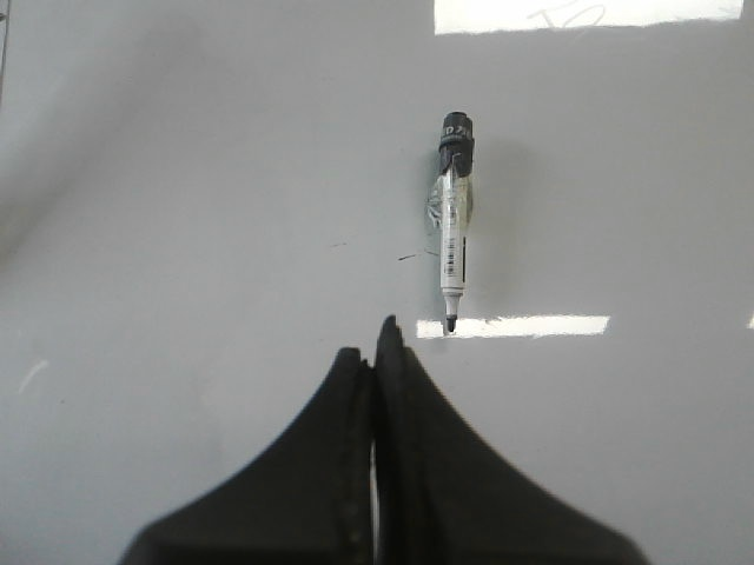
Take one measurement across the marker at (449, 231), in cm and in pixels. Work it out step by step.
True size ≈ 14.0 cm
Edge pixels: (447, 334), (452, 112)
Size in pixels = √((452 - 447)² + (334 - 112)²) = 222 px
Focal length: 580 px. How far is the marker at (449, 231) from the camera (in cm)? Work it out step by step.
Depth = focal length · true size / size in pixels = 580 · 14.0 / 222 = 36.6 cm
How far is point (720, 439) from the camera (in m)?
0.349
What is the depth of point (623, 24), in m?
0.407
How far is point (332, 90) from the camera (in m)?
0.399
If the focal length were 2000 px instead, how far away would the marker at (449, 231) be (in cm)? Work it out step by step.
Depth = focal length · true size / size in pixels = 2000 · 14.0 / 222 = 126.1 cm
